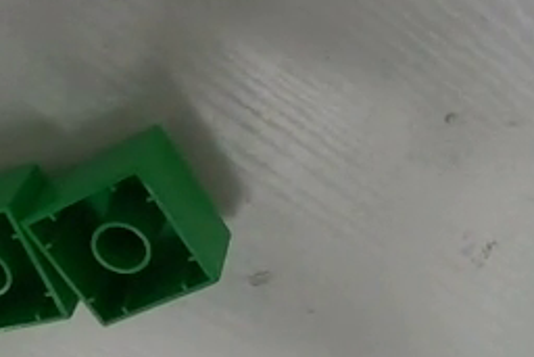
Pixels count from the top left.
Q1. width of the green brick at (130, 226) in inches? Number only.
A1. 1.4

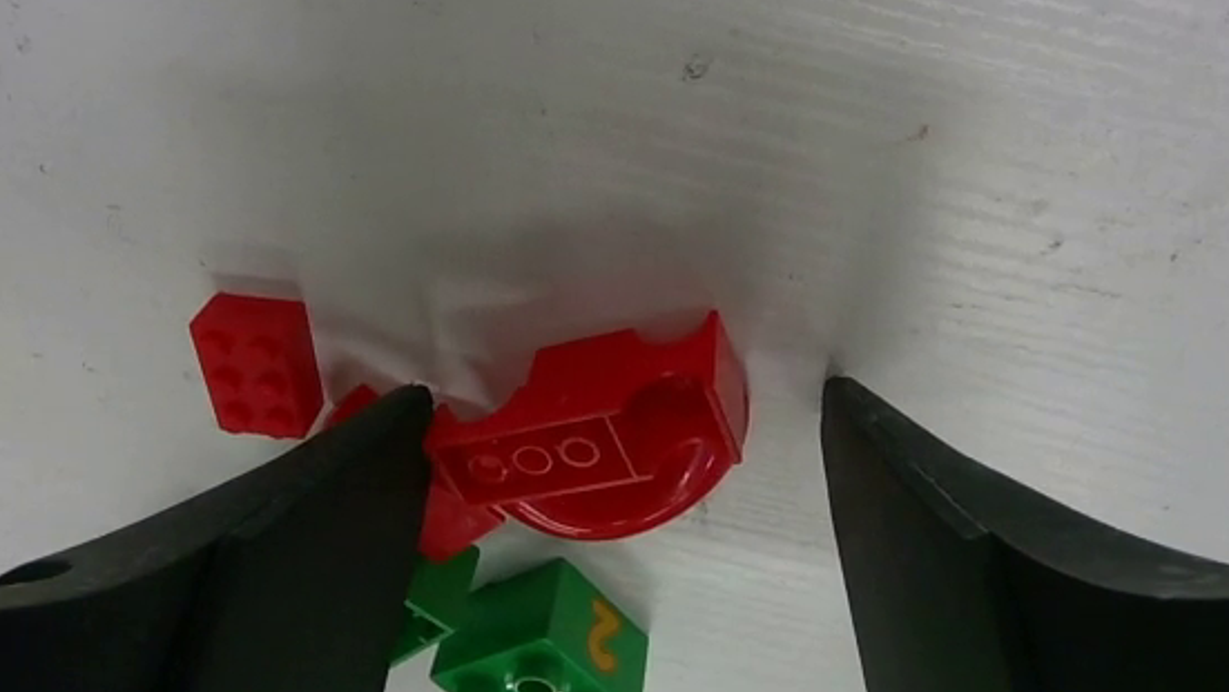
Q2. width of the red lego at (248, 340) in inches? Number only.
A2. 0.7

